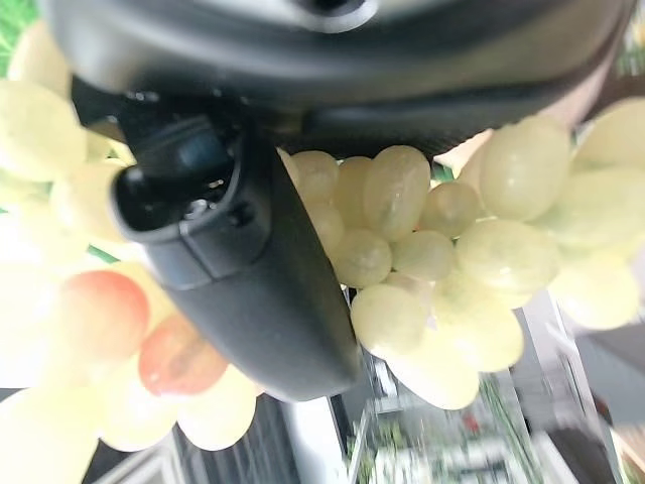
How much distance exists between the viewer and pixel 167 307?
0.272 ft

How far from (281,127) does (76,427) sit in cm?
8.6

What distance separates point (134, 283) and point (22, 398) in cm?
3.5

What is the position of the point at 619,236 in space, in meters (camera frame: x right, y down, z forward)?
(0.081, -0.004, 0.082)

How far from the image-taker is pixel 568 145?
80mm

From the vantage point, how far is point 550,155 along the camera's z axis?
7.8 cm

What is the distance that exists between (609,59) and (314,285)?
0.241 feet

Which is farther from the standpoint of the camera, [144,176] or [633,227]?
[633,227]

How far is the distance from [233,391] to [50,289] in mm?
56

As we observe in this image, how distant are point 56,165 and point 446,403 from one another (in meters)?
0.123

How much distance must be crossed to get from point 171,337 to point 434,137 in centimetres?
8.3

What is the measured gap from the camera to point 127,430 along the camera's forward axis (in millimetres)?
82

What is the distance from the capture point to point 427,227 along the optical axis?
10.0 centimetres

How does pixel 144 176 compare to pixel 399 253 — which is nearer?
pixel 144 176

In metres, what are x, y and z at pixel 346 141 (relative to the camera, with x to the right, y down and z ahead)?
(0.006, -0.027, 0.075)

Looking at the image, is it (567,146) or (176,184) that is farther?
(567,146)

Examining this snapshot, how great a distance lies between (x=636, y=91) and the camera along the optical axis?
0.111m

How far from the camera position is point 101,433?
0.079 m

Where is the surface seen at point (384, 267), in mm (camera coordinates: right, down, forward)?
(20, 5, 95)

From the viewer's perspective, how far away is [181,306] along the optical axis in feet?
0.212

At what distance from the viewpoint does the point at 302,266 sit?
6.8 cm
